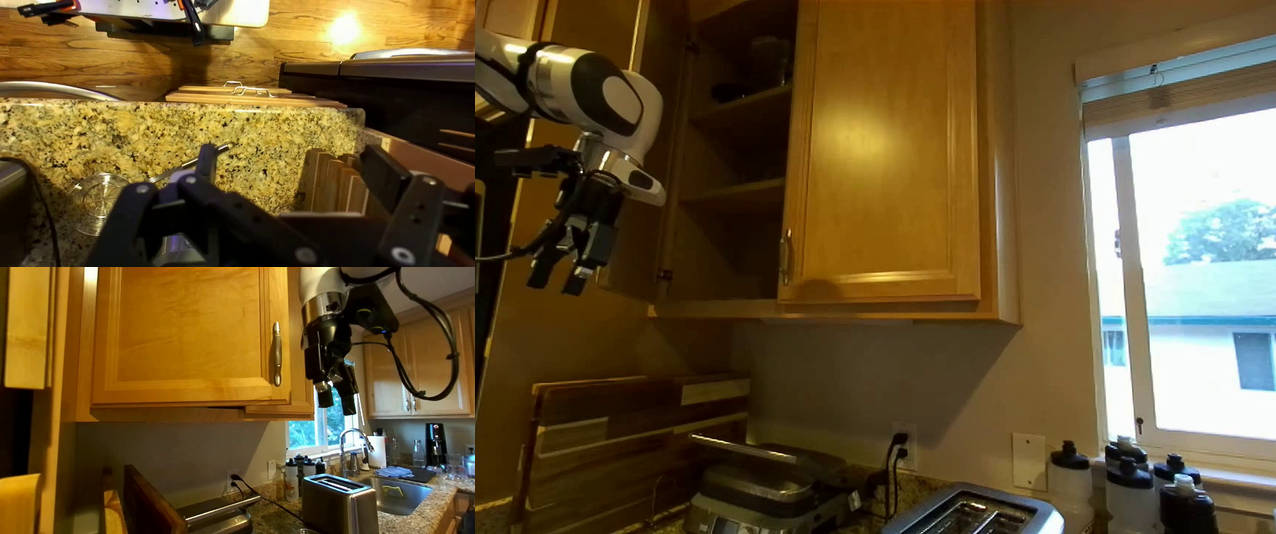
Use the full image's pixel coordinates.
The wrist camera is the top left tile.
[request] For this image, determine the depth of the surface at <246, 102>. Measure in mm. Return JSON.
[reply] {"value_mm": 685}
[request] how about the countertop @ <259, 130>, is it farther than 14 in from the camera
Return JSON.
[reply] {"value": true}
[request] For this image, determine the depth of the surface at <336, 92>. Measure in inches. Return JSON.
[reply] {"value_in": 36.4}
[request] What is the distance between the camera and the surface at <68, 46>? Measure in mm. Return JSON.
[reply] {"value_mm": 1404}
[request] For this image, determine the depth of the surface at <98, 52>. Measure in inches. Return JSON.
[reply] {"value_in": 56.2}
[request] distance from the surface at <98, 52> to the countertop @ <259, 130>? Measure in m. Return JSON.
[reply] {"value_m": 1.174}
